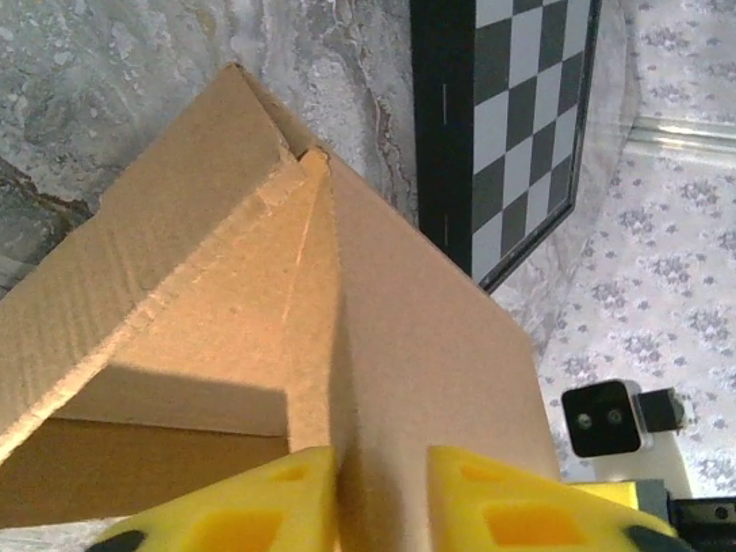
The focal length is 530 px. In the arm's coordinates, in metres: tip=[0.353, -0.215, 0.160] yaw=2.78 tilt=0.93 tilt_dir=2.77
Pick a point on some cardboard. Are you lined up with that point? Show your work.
Cardboard: pixel (244, 292)
Where the gripper would land, going straight down: (379, 473)
Error right in the picture ≈ 0.047 m, after correcting for the viewing angle (in raw pixels, the point is left of the landing spot)
Error up in the picture ≈ -0.015 m, after correcting for the viewing angle (in raw pixels, the point is above the landing spot)
Picture right, in the arm's axes = (cos(yaw), sin(yaw)) = (cos(2.78), sin(2.78)) = (-0.935, 0.354)
Picture up, in the arm's axes = (-sin(yaw), cos(yaw)) = (-0.354, -0.935)
Move = error right × picture right + error up × picture up = 0.047 × (-0.935, 0.354) + (-0.015) × (-0.354, -0.935) = (-0.039, 0.031) m
Target = tip + move = (0.353, -0.215) + (-0.039, 0.031) = (0.314, -0.184) m
Length of the move = √((-0.039)² + 0.031²) = 0.050 m
Lined up (within 0.02 m)? 0.050 ≥ 0.02, so no
